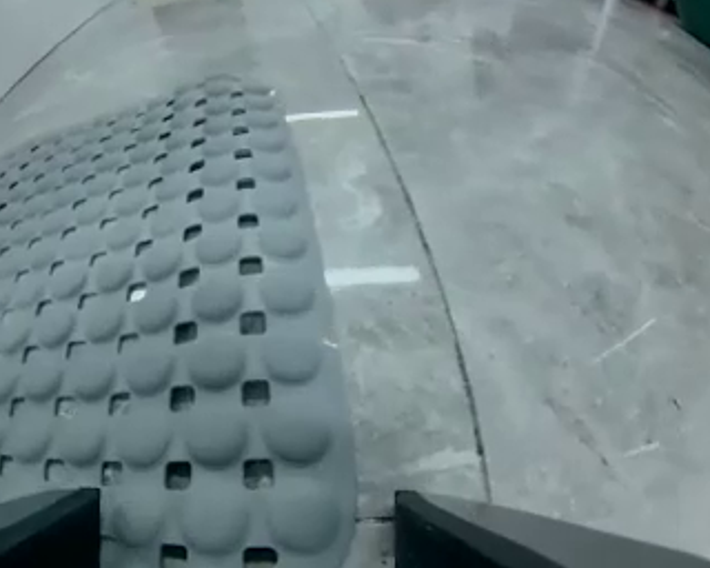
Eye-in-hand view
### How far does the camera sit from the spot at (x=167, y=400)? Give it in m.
0.102

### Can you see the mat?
yes

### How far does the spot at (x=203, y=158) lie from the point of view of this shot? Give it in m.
0.183

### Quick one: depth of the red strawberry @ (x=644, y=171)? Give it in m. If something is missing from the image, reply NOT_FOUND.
NOT_FOUND

